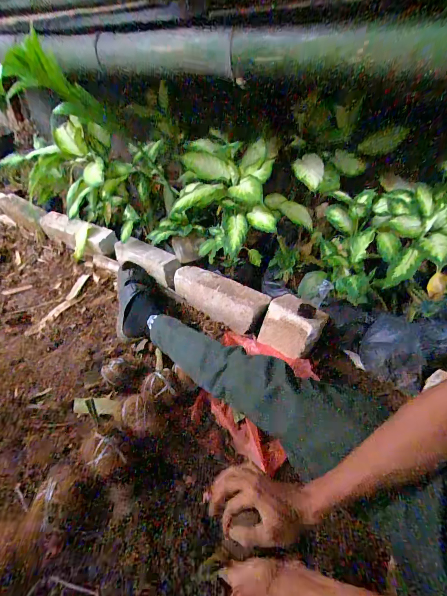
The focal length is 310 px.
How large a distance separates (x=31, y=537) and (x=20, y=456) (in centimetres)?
22.1

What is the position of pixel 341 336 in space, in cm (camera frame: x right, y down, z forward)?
(32.2, 10.5, 84.5)

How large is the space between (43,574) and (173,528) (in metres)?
0.205

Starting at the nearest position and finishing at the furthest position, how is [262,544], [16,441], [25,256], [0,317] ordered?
1. [262,544]
2. [16,441]
3. [0,317]
4. [25,256]

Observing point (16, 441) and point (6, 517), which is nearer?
point (6, 517)

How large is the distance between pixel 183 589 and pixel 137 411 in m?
0.314

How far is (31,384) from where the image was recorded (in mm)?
819

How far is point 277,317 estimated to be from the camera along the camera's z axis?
0.825 metres

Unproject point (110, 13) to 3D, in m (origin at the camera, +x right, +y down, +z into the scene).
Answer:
(-0.185, -0.466, 0.507)

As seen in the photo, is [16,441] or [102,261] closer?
[16,441]

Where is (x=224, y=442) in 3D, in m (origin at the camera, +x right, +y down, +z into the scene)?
(0.003, 0.326, 0.699)

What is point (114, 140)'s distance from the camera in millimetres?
971

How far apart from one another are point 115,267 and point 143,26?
2.363 feet

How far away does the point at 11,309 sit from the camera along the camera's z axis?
1056 mm

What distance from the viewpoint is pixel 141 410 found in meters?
0.692

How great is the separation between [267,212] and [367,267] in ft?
0.940

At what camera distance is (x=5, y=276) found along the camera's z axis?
3.852ft

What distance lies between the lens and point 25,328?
38.84 inches

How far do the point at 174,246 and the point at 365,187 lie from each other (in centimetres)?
58.8

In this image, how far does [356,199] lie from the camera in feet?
2.468

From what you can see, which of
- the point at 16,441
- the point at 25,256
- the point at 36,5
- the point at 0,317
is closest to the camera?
the point at 36,5

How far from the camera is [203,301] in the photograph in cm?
96.7
